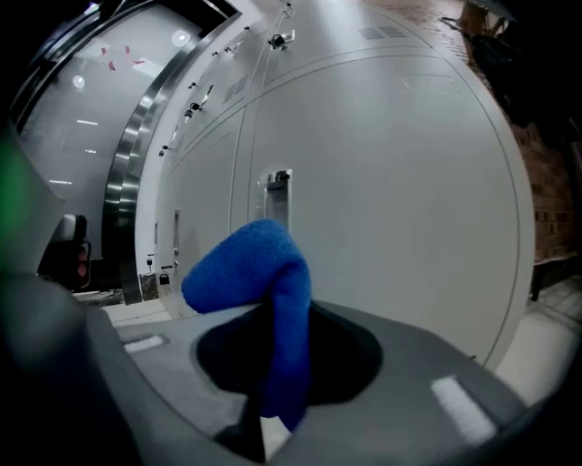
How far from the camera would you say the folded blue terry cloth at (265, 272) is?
About 3.3 inches.

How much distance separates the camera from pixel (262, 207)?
That's 5.5 inches.

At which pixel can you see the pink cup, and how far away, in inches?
I can't see the pink cup here.

